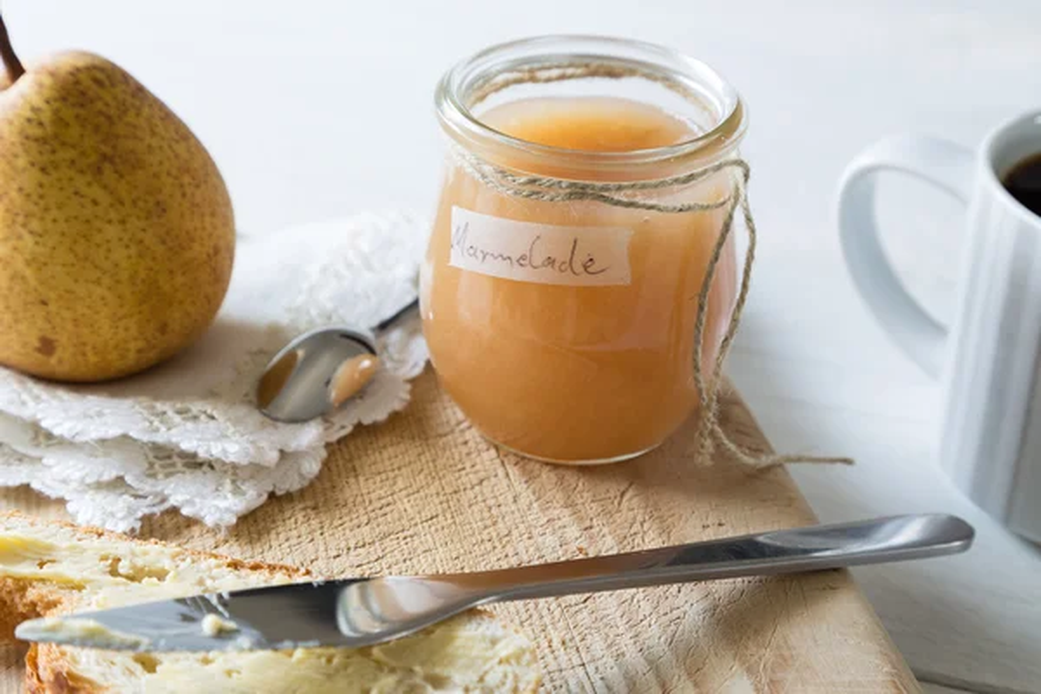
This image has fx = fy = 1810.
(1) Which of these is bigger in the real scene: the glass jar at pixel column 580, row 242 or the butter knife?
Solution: The butter knife.
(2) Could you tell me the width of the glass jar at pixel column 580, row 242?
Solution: 65 millimeters.
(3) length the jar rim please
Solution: 70 millimeters.
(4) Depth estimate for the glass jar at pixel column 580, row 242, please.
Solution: 381 millimeters.
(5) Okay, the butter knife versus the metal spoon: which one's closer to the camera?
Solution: The butter knife.
